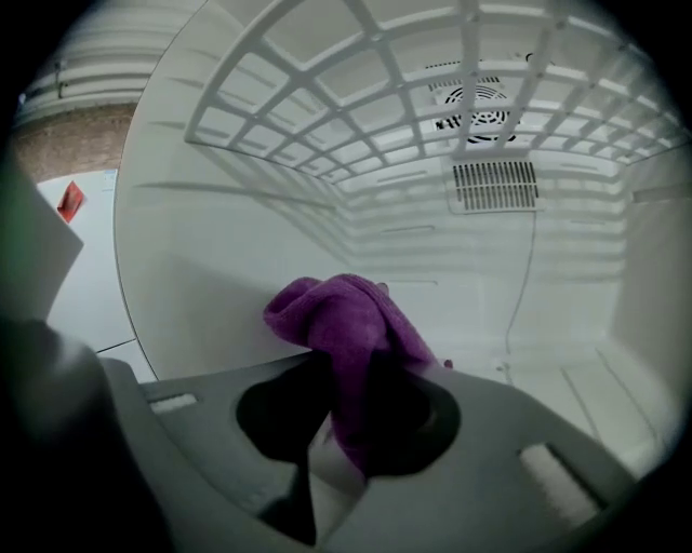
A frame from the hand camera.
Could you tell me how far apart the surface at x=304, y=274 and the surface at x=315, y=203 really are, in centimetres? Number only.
7.1
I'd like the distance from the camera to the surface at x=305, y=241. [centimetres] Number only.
14.3
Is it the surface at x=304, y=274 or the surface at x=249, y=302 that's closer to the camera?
surface at x=249, y=302
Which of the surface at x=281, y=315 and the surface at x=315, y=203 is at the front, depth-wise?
surface at x=281, y=315
